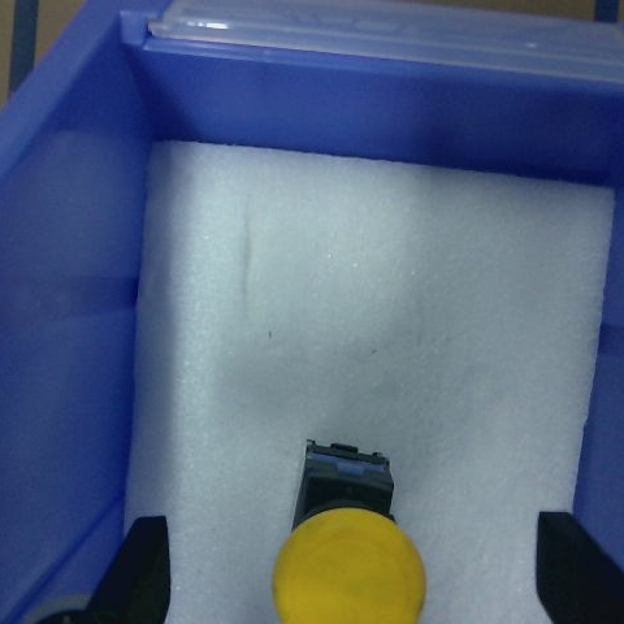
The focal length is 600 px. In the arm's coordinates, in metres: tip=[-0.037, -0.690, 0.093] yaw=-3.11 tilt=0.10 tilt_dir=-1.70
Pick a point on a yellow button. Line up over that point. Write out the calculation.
Yellow button: pixel (347, 568)
Going straight down, the gripper lands at: (348, 530)
Error right in the picture ≈ -0.001 m
Error up in the picture ≈ -0.005 m
Picture right, in the arm's axes = (cos(yaw), sin(yaw)) = (cos(-3.11), sin(-3.11)) = (-1.000, -0.032)
Picture up, in the arm's axes = (-sin(yaw), cos(yaw)) = (0.032, -1.000)
Move = error right * picture right + error up * picture up = -0.001 * (-1.000, -0.032) + (-0.005) * (0.032, -1.000) = (0.001, 0.005) m
New position = tip + move = (-0.037, -0.690) + (0.001, 0.005) = (-0.036, -0.685) m
Distance to move = sqrt(0.001^2 + 0.005^2) = 0.005 m
Lined up already (within 0.02 m)? 0.005 < 0.02, so yes
